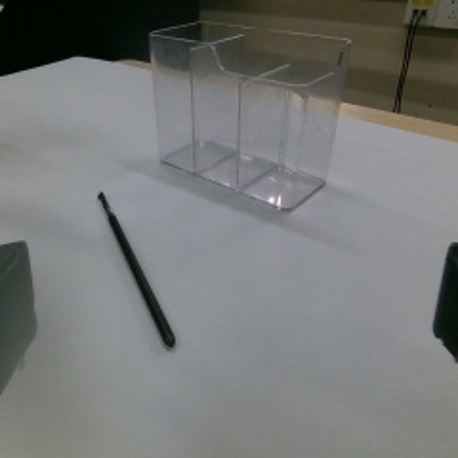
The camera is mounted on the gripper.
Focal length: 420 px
**Question:** In this picture, how far from the camera is the organizer near [249, 81]? A rough figure will do.
**Answer:** The distance between the camera and the organizer near [249, 81] comes out to 0.25 metres.

**Question:** Is the breadth of the organizer near [249, 81] smaller than 0.25 metres?
**Answer:** Yes.

